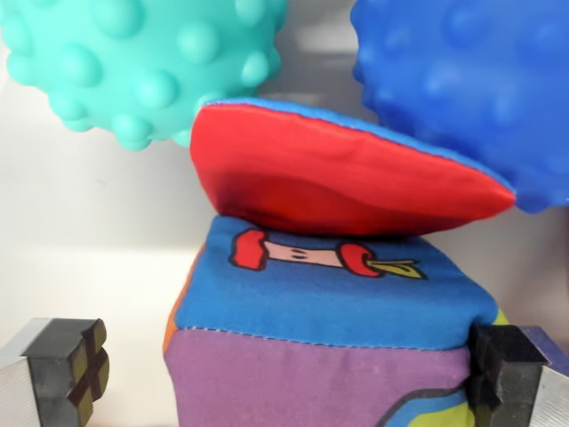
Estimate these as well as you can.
the spot at (160,206) camera range = 162 mm
depth of the spot at (13,89) = 151 mm
the spot at (505,92) distance from lens = 78 mm
sensor-to-spot at (544,102) distance = 77 mm
which nearer the spot at (528,281) vs the spot at (389,107) = The spot at (389,107)
depth at the spot at (97,141) = 156 mm
spatial distance the spot at (160,206) to the spot at (505,92) = 120 mm
direct distance the spot at (97,141)–the spot at (389,107) = 105 mm
